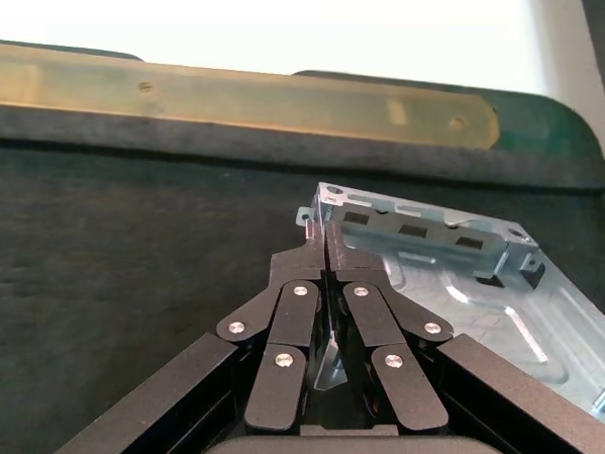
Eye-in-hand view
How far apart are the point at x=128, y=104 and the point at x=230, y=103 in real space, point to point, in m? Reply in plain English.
Going straight from the point at x=128, y=104 to the point at x=230, y=103 covers 0.056 m.
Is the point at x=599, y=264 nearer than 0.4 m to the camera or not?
Yes.
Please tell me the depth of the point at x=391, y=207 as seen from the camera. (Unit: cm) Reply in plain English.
Looking through the camera, the point at x=391, y=207 is about 19.3 cm away.
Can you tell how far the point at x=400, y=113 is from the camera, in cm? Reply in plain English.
The range from the camera to the point at x=400, y=113 is 27.0 cm.
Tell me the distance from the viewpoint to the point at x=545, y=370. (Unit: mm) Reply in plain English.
The estimated depth of the point at x=545, y=370 from the camera is 170 mm.
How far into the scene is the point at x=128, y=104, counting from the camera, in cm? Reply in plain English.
The z-distance from the camera to the point at x=128, y=104 is 24.2 cm.
